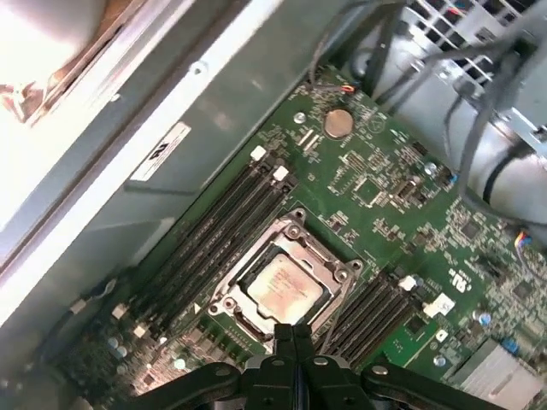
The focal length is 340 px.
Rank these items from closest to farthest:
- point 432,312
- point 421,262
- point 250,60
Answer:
point 250,60
point 432,312
point 421,262

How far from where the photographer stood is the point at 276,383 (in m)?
0.097

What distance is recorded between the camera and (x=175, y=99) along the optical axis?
0.098 m

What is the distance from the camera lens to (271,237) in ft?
0.805

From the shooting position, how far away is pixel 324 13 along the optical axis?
7.02 inches

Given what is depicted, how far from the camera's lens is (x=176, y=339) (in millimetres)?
251

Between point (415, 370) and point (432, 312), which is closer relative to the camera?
point (432, 312)

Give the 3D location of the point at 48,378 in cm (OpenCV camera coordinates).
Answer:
(-14.0, 10.7, 21.1)

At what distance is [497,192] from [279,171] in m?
0.168

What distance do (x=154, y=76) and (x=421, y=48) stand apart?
0.766 ft

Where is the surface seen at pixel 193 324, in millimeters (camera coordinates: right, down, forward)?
(-58, 85, 250)

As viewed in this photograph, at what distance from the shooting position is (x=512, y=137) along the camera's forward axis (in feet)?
0.823

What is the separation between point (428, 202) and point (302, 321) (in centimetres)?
12.5

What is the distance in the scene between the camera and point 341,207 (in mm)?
245

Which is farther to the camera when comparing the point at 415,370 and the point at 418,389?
the point at 415,370

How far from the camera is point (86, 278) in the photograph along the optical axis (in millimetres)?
191

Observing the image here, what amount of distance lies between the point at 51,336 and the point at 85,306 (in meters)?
0.024

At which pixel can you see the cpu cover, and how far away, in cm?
[318,249], 24.0 cm
